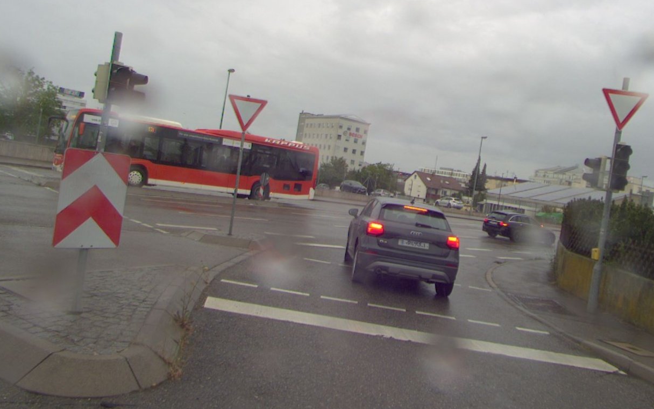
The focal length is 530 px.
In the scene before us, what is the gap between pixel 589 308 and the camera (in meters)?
10.2

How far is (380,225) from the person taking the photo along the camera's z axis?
877 cm

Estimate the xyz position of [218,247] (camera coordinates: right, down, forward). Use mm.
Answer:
(-2165, 821, 11096)

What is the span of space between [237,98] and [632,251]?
836 cm

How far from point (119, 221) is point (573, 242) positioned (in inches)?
421

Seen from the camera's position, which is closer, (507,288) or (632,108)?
(632,108)

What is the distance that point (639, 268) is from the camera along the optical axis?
32.1 ft

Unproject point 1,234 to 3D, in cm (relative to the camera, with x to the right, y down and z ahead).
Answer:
(-503, 43, 884)

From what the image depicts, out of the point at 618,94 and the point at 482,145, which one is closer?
the point at 618,94

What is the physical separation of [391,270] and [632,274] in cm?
454

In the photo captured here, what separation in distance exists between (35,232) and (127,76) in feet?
10.0

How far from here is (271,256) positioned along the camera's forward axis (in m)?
10.5

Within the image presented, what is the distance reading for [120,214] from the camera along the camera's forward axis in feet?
14.8

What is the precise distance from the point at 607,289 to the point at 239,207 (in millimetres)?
15052

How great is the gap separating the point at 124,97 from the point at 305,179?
65.6 feet

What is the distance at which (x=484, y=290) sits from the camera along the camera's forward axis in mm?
10800

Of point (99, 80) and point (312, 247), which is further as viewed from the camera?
point (312, 247)

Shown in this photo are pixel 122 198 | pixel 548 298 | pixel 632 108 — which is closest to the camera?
pixel 122 198

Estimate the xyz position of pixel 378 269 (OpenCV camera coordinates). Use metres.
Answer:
(0.85, 1.01, 8.66)

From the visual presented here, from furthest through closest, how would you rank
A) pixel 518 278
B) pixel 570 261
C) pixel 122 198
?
pixel 518 278 → pixel 570 261 → pixel 122 198

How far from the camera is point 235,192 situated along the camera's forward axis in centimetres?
2624

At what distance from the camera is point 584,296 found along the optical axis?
11.0 metres

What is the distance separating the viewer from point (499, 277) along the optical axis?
42.6ft
